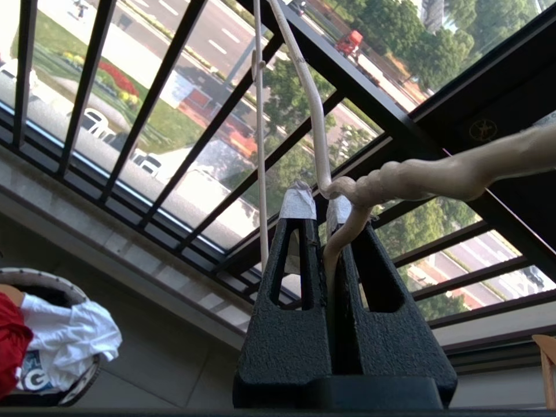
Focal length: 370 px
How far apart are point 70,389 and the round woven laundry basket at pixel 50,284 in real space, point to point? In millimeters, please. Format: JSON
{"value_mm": 252}
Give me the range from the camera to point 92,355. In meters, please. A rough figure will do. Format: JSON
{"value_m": 0.89}
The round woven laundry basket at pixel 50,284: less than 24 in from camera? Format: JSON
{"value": false}
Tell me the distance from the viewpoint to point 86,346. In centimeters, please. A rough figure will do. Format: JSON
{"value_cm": 89}
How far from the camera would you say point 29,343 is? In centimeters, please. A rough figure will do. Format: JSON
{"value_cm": 84}
